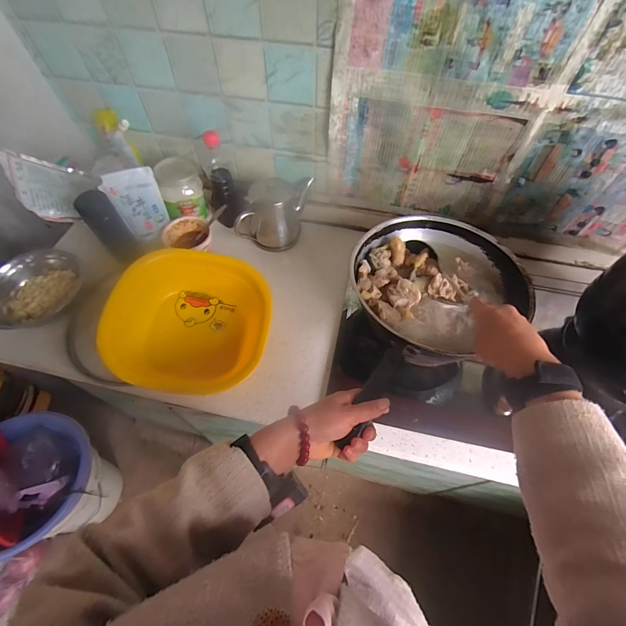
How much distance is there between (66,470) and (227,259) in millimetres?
790

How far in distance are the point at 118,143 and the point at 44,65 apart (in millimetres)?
198

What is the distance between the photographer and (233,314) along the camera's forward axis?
0.707m

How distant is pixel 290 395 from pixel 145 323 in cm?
31.7

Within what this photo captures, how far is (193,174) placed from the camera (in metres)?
0.791

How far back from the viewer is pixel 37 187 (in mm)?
698

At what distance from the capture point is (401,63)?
565 millimetres

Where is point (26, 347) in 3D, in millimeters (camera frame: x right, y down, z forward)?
(-569, 68, 644)

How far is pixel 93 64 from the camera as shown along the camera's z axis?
2.247 ft

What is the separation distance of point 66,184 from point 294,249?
53.5 cm

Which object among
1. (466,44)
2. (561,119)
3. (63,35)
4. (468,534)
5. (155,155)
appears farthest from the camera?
(468,534)

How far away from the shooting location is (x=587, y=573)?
0.235 meters

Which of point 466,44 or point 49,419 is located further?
point 49,419

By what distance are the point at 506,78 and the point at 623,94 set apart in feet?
0.612

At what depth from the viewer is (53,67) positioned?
707mm

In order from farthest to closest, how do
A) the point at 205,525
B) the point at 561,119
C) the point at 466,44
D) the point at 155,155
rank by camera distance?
the point at 155,155 → the point at 561,119 → the point at 466,44 → the point at 205,525

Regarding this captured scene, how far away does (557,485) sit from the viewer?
0.268 metres

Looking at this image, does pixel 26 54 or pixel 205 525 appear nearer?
pixel 205 525

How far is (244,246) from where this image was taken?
2.652ft

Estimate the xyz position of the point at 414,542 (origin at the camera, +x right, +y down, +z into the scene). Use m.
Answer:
(0.371, 0.843, 1.191)

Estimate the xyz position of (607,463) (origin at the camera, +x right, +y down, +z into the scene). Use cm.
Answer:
(23.6, 12.0, 25.9)

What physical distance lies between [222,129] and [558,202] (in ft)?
2.499
